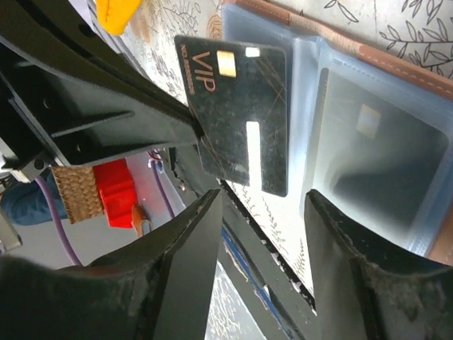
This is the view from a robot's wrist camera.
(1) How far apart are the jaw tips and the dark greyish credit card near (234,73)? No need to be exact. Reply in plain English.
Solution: It measures 5 centimeters.
